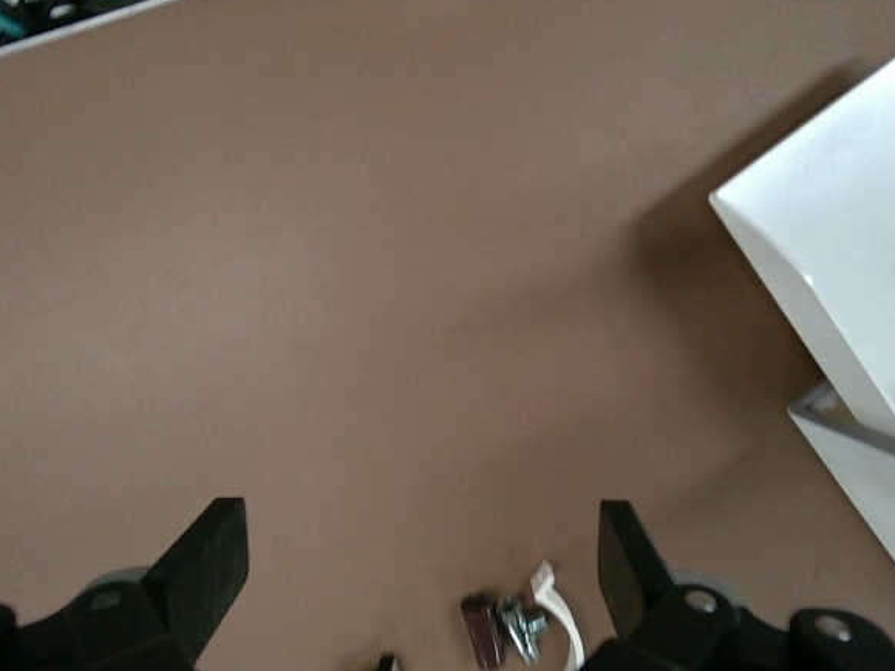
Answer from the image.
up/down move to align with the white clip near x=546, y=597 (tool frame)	236 mm down
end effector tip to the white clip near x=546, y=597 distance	440 mm
